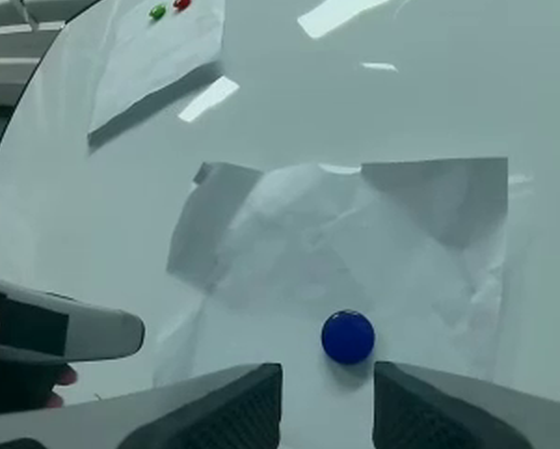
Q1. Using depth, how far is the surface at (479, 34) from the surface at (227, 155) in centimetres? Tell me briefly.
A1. Best guess: 22.1 centimeters.

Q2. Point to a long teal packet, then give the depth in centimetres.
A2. I don't see the long teal packet anywhere in the frame.

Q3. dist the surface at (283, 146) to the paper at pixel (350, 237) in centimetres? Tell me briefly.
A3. Best guess: 8.4 centimeters.

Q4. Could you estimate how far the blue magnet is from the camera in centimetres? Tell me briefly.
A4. Somewhere near 14.1 centimeters.

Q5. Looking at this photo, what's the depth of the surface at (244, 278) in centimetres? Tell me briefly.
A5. Looks like 18.2 centimeters.

